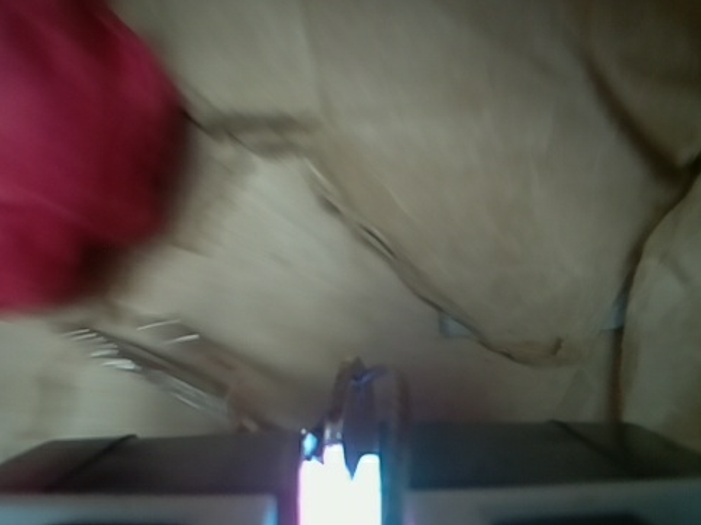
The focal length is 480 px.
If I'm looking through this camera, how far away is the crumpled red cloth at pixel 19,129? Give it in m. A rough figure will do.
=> 0.06 m
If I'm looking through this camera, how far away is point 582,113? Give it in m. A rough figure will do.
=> 0.11 m
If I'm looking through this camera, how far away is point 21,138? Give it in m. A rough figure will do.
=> 0.06 m
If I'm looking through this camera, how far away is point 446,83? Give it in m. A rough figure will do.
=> 0.11 m
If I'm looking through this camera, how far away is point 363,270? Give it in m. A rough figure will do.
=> 0.10 m
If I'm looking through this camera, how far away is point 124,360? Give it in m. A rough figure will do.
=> 0.09 m
